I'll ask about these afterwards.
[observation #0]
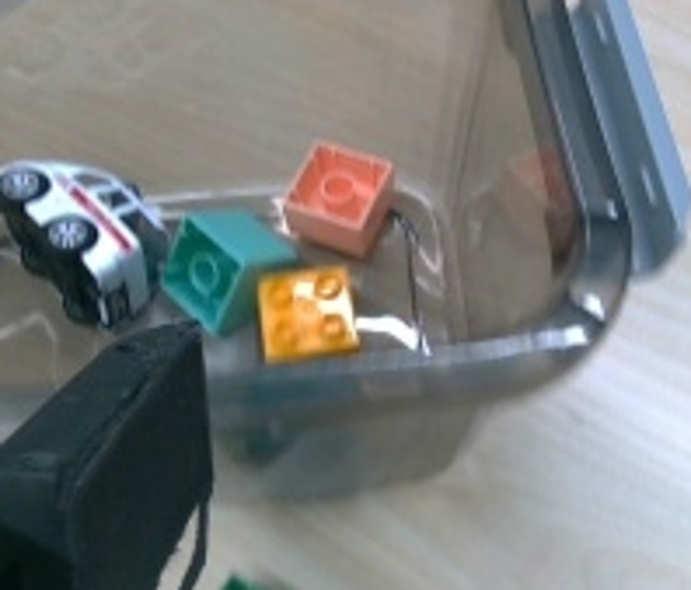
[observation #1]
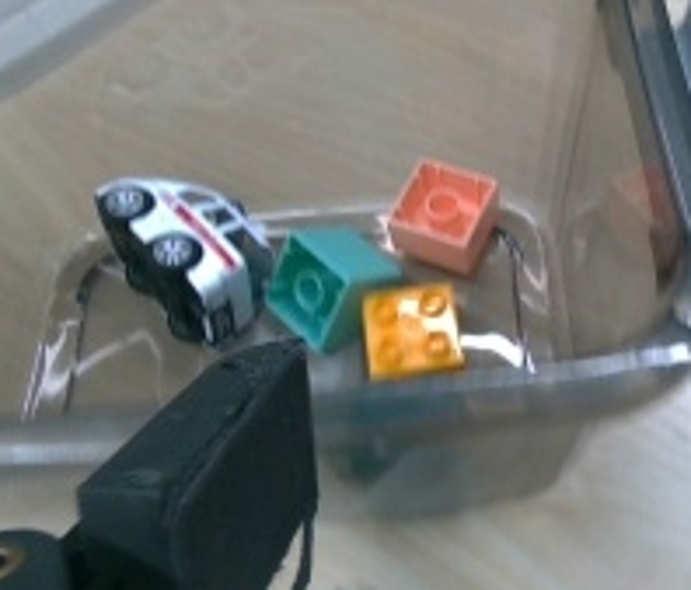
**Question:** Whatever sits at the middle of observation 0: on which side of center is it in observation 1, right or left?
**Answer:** right

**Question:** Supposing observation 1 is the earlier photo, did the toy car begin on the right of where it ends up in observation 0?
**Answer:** yes

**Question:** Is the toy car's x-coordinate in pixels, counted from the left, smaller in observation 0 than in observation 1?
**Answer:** yes

